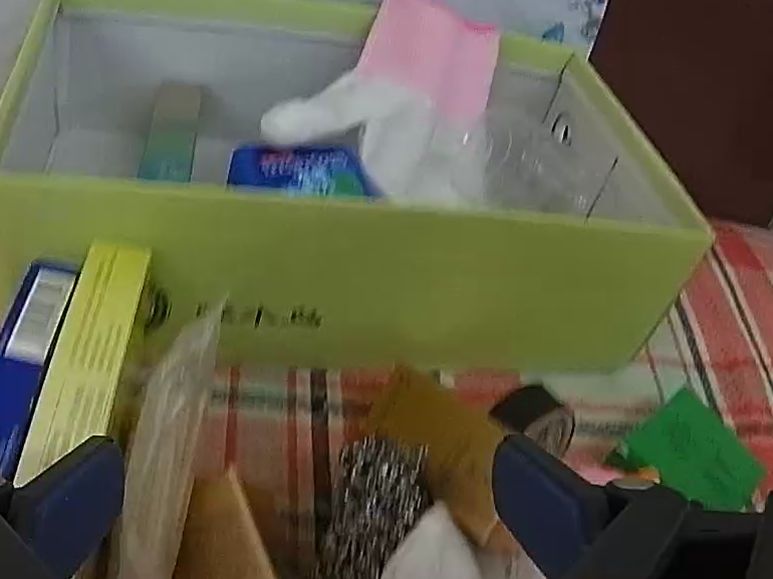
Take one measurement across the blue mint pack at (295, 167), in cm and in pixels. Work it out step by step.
Physical size ≈ 5.7 cm
Opposite edges: (228, 164), (365, 172)
Size in the image = √((365 − 228)² + (172 − 164)²) = 137 px
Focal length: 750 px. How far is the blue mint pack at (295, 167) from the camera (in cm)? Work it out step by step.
Distance from the camera = focal length × physical size ÷ size in the image = 750 × 5.7 ÷ 137 = 31.2 cm
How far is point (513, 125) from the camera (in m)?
0.411
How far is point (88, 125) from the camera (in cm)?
38.1
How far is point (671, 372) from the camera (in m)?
0.344
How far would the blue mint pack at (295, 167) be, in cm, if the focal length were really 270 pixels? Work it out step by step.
Distance from the camera = focal length × physical size ÷ size in the image = 270 × 5.7 ÷ 137 = 11.2 cm
